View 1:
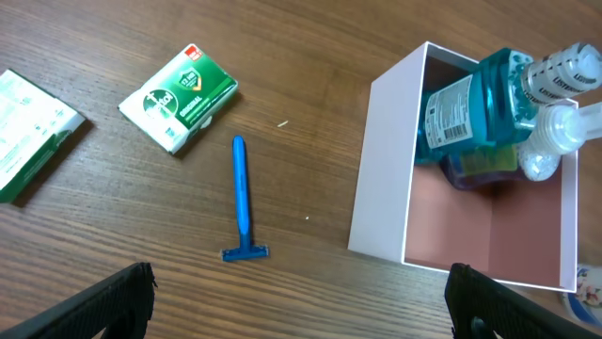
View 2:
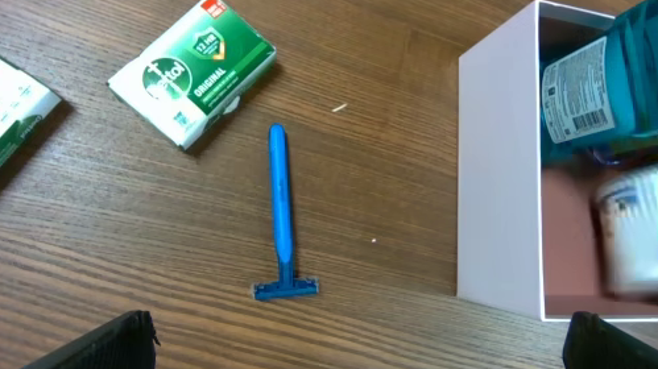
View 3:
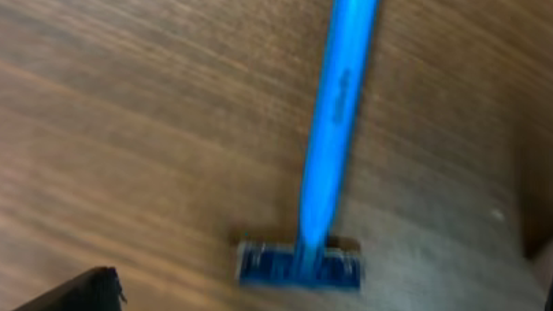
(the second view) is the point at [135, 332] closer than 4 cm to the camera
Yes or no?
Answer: no
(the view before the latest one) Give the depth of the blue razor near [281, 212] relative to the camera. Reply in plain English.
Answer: From the lens, the blue razor near [281, 212] is about 27.8 cm away.
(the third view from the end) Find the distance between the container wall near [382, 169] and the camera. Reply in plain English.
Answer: The container wall near [382, 169] has a depth from the camera of 28.3 cm.
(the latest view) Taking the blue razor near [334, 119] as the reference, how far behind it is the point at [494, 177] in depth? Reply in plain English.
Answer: Compared with the blue razor near [334, 119], the point at [494, 177] is farther from the lens by 2.1 cm.
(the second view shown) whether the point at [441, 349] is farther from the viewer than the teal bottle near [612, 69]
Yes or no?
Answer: yes
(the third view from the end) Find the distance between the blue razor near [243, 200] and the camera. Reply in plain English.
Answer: The distance between the lens and the blue razor near [243, 200] is 27.7 cm.
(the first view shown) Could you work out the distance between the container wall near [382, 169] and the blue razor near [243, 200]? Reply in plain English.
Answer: The straight-line distance between the container wall near [382, 169] and the blue razor near [243, 200] is 13.1 cm.
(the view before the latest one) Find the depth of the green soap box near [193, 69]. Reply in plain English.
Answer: The estimated depth of the green soap box near [193, 69] from the camera is 26.3 cm.
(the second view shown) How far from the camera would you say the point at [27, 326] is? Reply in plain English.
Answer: From the lens, the point at [27, 326] is about 25.5 cm away.
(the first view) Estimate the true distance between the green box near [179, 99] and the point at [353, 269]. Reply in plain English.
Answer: Measured in 3D, the distance from the green box near [179, 99] to the point at [353, 269] is 23.3 cm.
